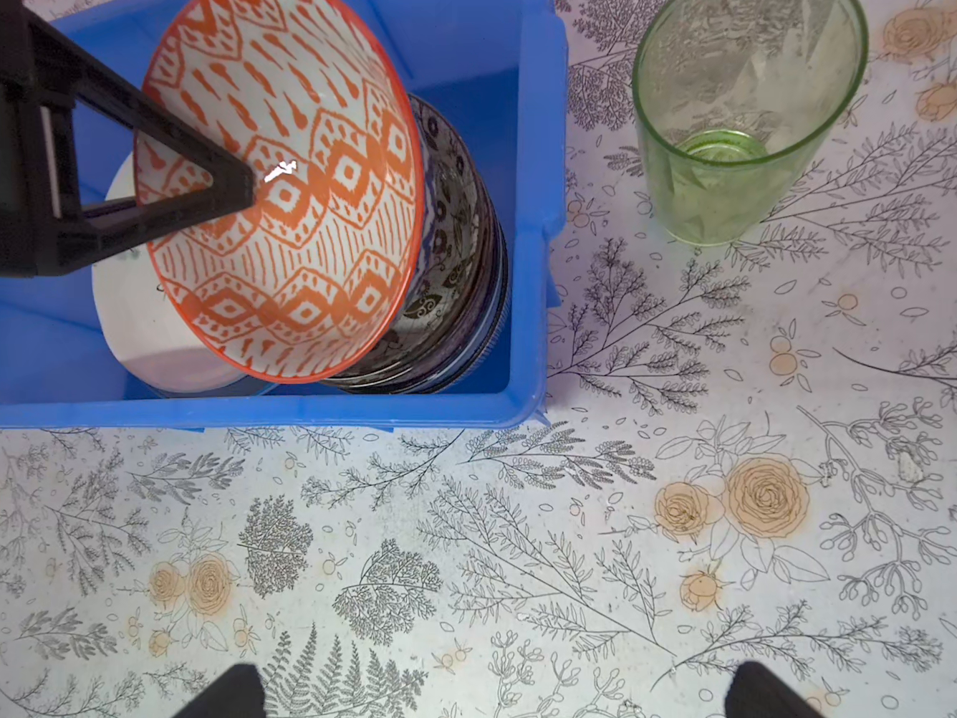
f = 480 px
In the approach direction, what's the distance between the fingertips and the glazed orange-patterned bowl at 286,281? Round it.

Approx. 15 cm.

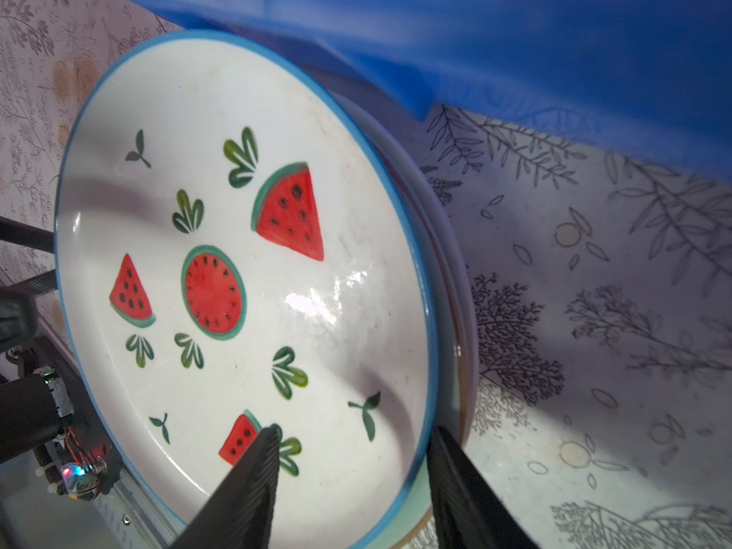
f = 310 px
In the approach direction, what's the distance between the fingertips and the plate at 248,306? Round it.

Approx. 5 cm.

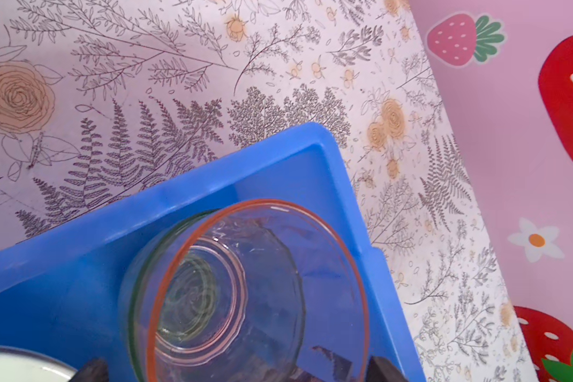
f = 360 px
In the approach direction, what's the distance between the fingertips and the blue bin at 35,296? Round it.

Approx. 9 cm.

